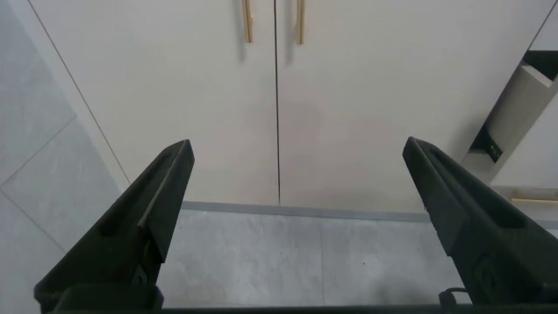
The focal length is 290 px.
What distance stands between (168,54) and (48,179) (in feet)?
1.138

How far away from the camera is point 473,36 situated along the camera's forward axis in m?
0.450

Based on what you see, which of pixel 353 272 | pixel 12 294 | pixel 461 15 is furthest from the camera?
pixel 353 272

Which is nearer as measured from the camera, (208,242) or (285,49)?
(285,49)

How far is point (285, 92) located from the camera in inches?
21.30

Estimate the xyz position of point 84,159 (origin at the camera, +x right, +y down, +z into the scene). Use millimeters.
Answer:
(-442, 5, 635)

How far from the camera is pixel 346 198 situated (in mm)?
737

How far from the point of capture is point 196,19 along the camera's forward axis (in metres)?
0.462

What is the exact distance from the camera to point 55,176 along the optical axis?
56.5cm

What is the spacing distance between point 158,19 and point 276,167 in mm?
381

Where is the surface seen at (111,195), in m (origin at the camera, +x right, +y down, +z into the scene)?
(-0.435, 0.100, 0.729)

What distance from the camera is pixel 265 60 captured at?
502mm

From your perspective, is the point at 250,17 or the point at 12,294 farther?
the point at 12,294

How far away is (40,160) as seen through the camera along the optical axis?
20.90 inches

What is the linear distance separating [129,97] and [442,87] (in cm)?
60.3

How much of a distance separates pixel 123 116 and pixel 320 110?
0.416 metres

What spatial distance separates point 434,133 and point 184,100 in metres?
0.515

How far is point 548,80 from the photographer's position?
17.37 inches

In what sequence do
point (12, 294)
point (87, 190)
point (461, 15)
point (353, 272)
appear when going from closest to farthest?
1. point (461, 15)
2. point (12, 294)
3. point (87, 190)
4. point (353, 272)

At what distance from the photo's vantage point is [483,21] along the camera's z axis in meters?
0.435

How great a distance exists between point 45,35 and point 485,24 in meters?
0.740

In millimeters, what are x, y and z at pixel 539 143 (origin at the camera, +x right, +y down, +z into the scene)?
(452, -24, 482)

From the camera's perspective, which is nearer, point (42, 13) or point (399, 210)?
point (42, 13)
